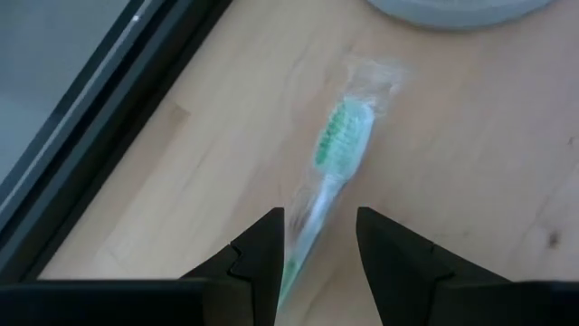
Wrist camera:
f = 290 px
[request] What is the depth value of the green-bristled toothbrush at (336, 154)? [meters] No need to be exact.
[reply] Approximately 0.12 m
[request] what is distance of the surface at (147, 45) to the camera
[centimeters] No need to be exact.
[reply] Approximately 13 cm
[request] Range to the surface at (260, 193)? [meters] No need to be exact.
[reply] Approximately 0.13 m
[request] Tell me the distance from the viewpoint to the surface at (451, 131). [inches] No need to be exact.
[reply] Approximately 4 in
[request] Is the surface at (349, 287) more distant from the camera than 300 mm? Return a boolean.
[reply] False
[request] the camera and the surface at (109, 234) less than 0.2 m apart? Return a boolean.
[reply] True
